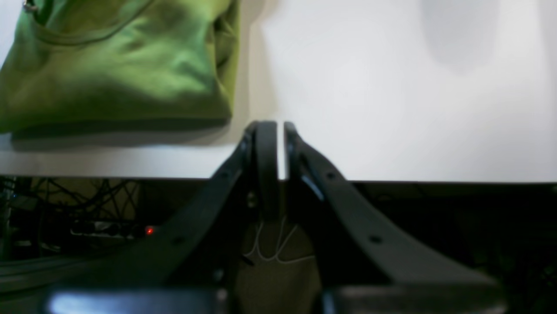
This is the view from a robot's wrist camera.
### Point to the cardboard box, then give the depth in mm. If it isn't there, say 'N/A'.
N/A

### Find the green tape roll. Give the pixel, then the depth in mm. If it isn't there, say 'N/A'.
N/A

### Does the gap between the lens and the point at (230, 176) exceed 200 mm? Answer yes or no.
No.

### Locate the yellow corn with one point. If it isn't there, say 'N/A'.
N/A

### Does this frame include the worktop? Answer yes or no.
Yes.

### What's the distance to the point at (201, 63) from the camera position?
165 mm.

